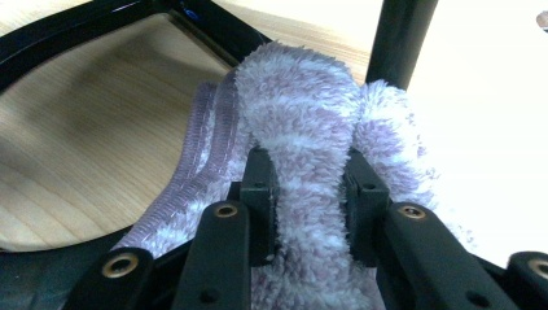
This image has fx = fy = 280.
Which one is more in the foreground, the spot at pixel (90, 33) or the spot at pixel (445, 190)? spot at pixel (445, 190)
Please report the distance between the lens and the spot at pixel (527, 225). Use mm. Number only. 112
Is the spot at pixel (535, 26) further back in the scene than the spot at pixel (533, 110)? (Y/N) Y.
Calculate the distance from the spot at pixel (543, 123) to the spot at pixel (527, 225). Use mm. Number only. 63
Estimate the real-world distance between the spot at pixel (90, 33) and the spot at pixel (535, 26). Use mm. Number only. 329
Which has the lower depth value, the spot at pixel (44, 112) or the spot at pixel (543, 123)? spot at pixel (543, 123)
